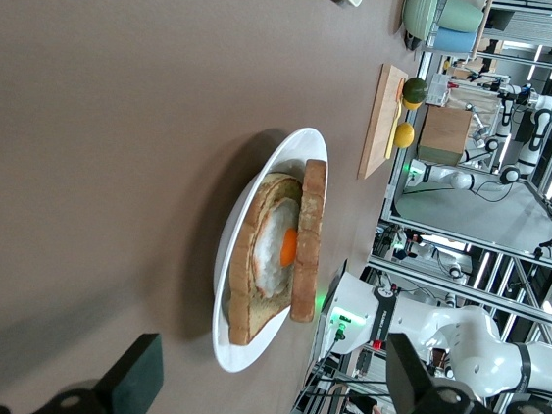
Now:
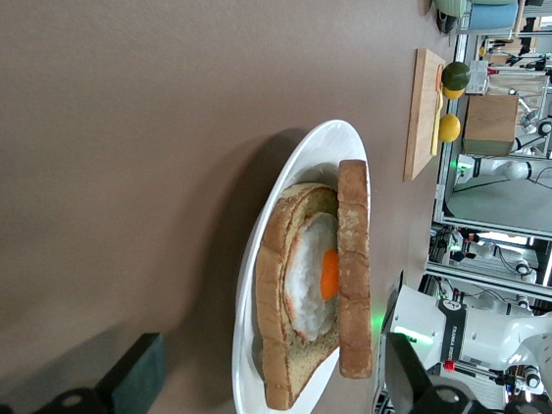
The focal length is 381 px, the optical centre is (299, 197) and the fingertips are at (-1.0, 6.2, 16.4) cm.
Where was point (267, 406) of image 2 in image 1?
[229, 342]
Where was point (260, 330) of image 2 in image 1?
[230, 284]
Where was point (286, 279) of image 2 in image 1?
[256, 245]
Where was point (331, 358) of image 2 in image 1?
[281, 315]
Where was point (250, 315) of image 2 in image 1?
[224, 271]
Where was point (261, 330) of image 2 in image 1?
[231, 284]
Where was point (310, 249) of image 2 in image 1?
[276, 225]
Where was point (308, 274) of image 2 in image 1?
[272, 244]
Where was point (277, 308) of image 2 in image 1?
[246, 267]
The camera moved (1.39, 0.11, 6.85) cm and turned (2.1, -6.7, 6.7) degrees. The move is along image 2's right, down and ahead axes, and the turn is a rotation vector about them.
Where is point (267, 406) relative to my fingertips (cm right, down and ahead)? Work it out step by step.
In image 1: (229, 342)
Lens distortion: small
Without the rotation = (229, 342) rotated by (-2.1, 6.7, -6.7) degrees = (292, 361)
Parallax in y = 361 - 406 = -45 px
Pixels from centre = 361 - 197 = 164 px
Depth = (focal length * move down - pixels from centre * move ahead) / parallax = (381 * 0.11 - 164 * 6.85) / (-45) = (41.91 - 1123.4) / (-45) = -1081.49 / (-45) = 24.0 cm
Right of the camera = (x - centre x) * depth / focal length = (267 - 299) * 24.0 / 381 = -2.0 cm
Down from the camera = (y - centre y) * depth / focal length = (406 - 197) * 24.0 / 381 = 13.2 cm
From the fingertips = (right, down, depth) - fingertips = (-2.0, 13.2, 24.0) - (-1.0, 6.2, 16.4) = (-1.0, 7.0, 7.6) cm
Is that point where the fingertips would close? no
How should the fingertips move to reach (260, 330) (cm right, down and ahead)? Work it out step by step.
In image 1: (230, 284)
Lens distortion: small
Without the rotation = (230, 284) rotated by (-2.1, 6.7, -6.7) degrees = (286, 302)
Parallax in y = 302 - 330 = -28 px
Pixels from centre = 302 - 197 = 105 px
Depth = (focal length * move down - pixels from centre * move ahead) / parallax = (381 * 0.11 - 105 * 6.85) / (-28) = (41.91 - 719.25) / (-28) = -677.34 / (-28) = 24.2 cm
Right of the camera = (x - centre x) * depth / focal length = (260 - 299) * 24.2 / 381 = -2.5 cm
Down from the camera = (y - centre y) * depth / focal length = (330 - 197) * 24.2 / 381 = 8.4 cm
From the fingertips = (right, down, depth) - fingertips = (-2.5, 8.4, 24.2) - (-1.0, 6.2, 16.4) = (-1.5, 2.2, 7.8) cm
Is that point where the fingertips would close? no
